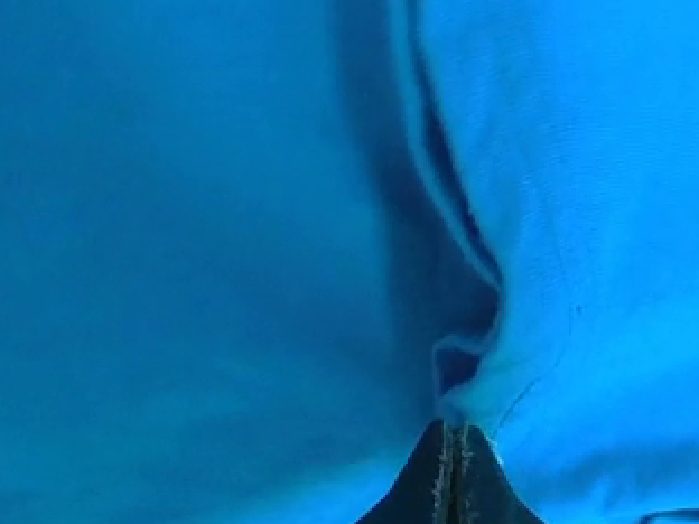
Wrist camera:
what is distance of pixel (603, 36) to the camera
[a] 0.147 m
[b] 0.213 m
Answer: [a] 0.147 m
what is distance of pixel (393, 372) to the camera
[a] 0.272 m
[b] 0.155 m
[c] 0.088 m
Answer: [b] 0.155 m
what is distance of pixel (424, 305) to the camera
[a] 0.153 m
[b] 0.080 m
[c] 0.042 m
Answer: [a] 0.153 m
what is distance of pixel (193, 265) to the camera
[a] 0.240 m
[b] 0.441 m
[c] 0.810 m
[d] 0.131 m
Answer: [d] 0.131 m
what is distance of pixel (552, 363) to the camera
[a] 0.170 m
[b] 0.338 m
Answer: [a] 0.170 m
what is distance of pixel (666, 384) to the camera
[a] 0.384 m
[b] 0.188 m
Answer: [b] 0.188 m
